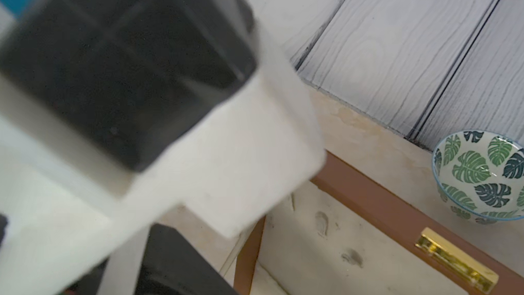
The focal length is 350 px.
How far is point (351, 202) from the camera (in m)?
0.172
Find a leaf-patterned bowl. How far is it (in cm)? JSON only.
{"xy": [492, 181], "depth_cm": 41.5}
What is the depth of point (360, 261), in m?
0.190
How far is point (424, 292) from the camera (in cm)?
16.5
